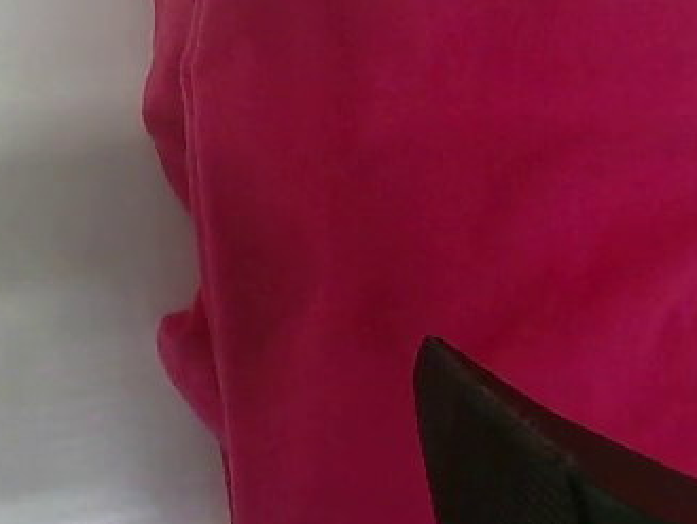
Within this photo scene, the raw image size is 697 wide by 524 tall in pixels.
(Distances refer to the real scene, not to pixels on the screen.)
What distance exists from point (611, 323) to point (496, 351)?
27 mm

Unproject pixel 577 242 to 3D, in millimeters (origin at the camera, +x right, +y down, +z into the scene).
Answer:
(47, -4, 184)

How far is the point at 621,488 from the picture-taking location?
87 mm

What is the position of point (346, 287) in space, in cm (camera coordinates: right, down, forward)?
(-0.1, 0.5, 17.0)

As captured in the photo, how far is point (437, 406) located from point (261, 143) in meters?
0.06

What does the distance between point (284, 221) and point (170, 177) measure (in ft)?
0.13

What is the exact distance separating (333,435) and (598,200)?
0.244ft

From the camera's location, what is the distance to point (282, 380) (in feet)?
0.55

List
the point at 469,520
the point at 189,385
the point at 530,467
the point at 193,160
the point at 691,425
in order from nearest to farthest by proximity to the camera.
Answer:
1. the point at 530,467
2. the point at 469,520
3. the point at 193,160
4. the point at 189,385
5. the point at 691,425

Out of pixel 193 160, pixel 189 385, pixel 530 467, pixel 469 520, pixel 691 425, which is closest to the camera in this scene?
pixel 530 467

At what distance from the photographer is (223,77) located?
14.7cm

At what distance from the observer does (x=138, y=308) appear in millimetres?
192

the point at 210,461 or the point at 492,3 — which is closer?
the point at 492,3

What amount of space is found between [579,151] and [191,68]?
0.271 ft

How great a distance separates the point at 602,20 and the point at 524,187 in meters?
0.04

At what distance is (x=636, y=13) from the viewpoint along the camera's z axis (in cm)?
17.5

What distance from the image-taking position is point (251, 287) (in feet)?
0.53

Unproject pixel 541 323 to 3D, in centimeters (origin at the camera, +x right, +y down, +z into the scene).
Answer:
(4.0, 1.3, 18.5)

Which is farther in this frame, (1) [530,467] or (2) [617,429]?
(2) [617,429]

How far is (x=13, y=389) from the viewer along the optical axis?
0.604 feet

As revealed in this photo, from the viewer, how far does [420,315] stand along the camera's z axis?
177 millimetres

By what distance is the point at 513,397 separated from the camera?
0.383ft

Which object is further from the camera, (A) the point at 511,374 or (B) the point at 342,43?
(A) the point at 511,374
